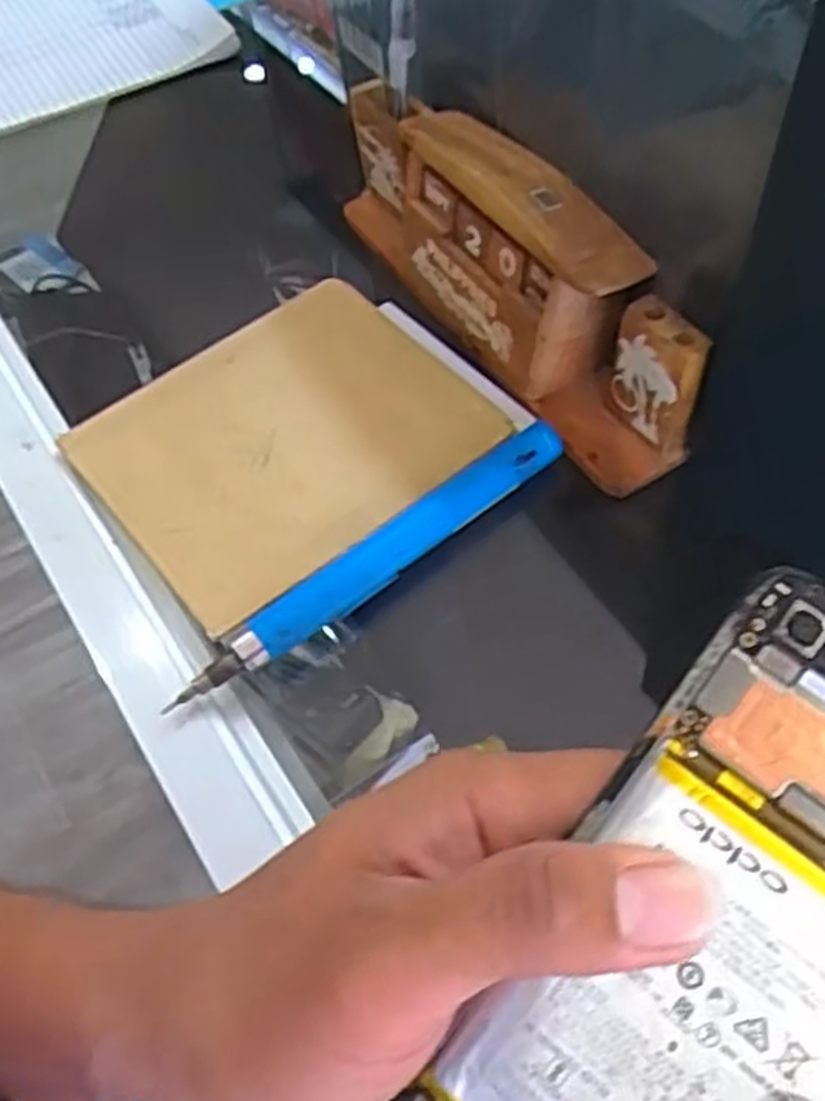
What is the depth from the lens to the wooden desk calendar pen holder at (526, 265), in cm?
43.7
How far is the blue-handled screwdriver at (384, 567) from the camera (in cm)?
37.4
